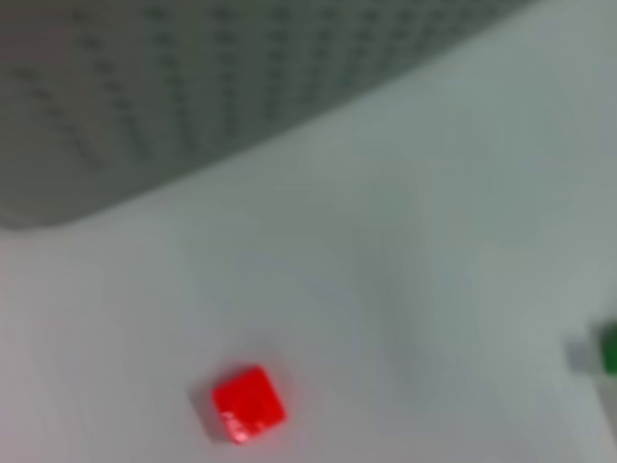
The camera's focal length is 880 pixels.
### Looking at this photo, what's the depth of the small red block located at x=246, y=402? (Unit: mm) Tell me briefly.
Looks like 230 mm.

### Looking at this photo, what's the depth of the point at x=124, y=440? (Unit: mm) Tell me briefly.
Looks like 234 mm.

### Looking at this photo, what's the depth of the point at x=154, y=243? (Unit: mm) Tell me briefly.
Looks like 241 mm.

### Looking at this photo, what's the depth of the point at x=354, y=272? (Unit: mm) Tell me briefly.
Looks like 245 mm.

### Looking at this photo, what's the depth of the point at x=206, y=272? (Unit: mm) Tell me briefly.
Looks like 241 mm.

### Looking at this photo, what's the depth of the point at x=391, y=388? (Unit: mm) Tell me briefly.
Looks like 242 mm.

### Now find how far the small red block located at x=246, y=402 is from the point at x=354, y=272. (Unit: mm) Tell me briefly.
Just about 46 mm.

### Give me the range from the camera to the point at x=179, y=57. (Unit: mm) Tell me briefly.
Close to 147 mm.

